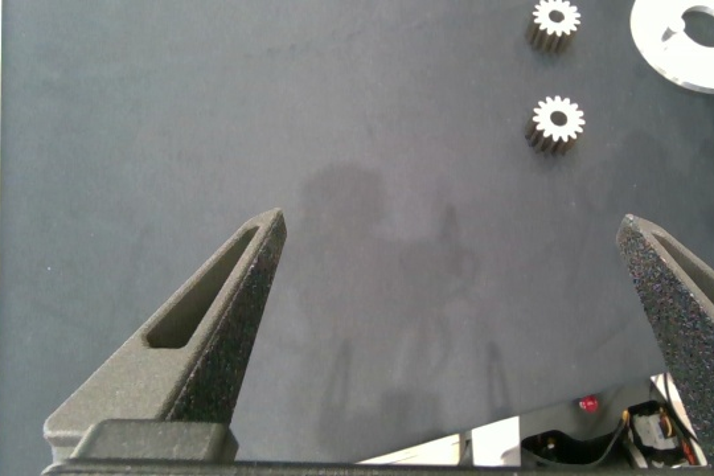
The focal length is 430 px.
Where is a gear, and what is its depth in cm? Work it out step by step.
Position in the image: (555, 124)
Edge pixels: (537, 149), (570, 103)
Size in pixels = √((570 - 537)² + (149 - 103)²) = 57 px
Actual size ≈ 4.5 cm
Depth = focal length · actual size / size in pixels = 430 · 4.5 / 57 = 33.9 cm
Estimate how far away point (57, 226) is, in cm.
32.8
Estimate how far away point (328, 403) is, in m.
0.300
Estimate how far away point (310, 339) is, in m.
0.312
